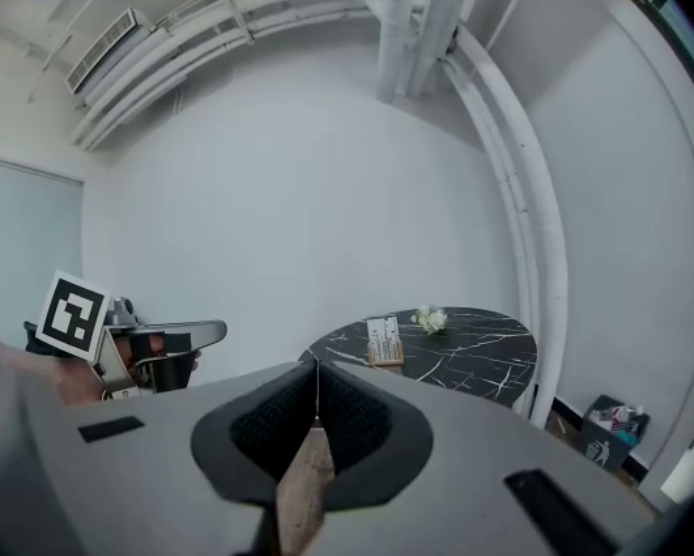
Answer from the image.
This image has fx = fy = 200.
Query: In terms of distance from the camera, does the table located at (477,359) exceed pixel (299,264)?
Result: No
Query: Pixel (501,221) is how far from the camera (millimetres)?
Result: Looks like 1032 millimetres.
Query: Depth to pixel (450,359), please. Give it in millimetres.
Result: Close to 503 millimetres.
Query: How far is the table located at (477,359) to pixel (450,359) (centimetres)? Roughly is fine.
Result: It comes to 7 centimetres.
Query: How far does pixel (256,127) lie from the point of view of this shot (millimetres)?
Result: Pixel (256,127) sits about 1001 millimetres away.
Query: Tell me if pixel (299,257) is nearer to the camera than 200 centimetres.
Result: Yes
